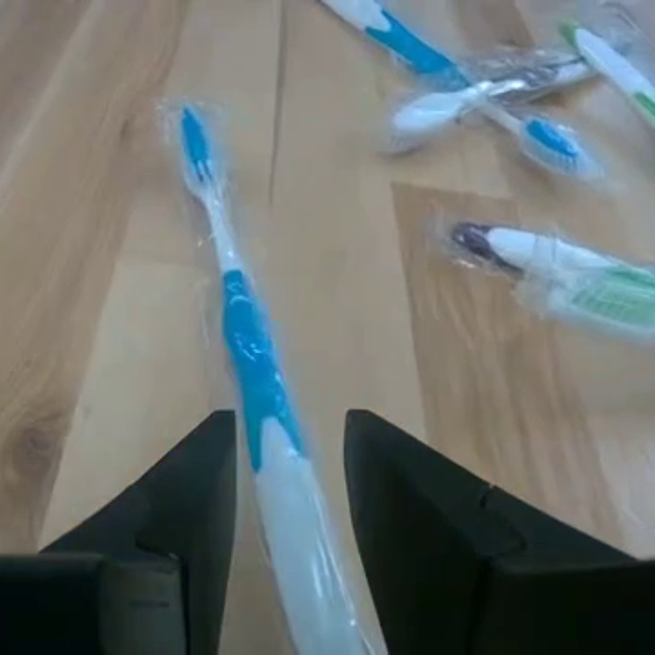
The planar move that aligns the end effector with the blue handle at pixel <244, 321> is 1.1 centimeters to the left and 0.4 centimeters up.
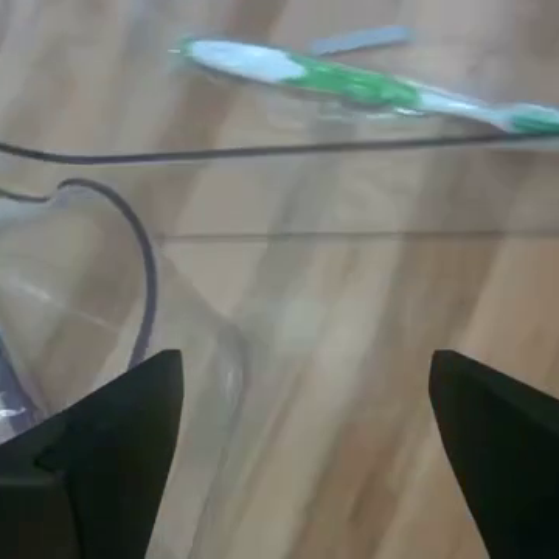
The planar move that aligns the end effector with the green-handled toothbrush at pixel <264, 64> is 1.3 centimeters to the left and 7.2 centimeters up.
